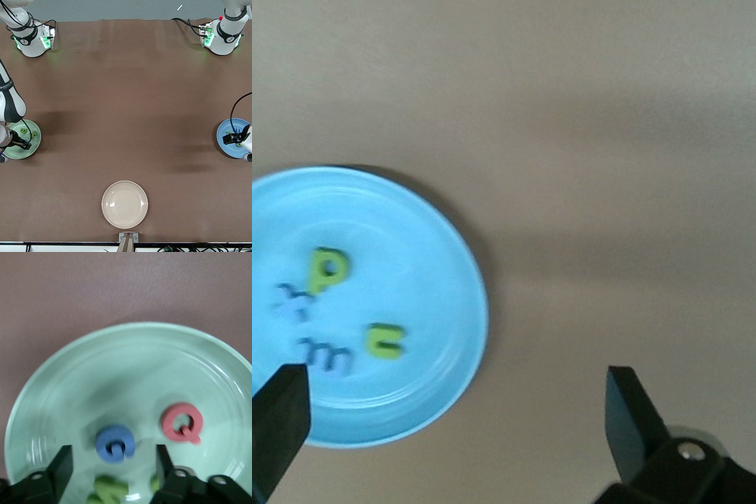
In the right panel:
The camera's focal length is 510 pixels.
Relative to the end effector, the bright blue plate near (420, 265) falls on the left.
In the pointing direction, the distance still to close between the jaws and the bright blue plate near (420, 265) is 7.2 inches.
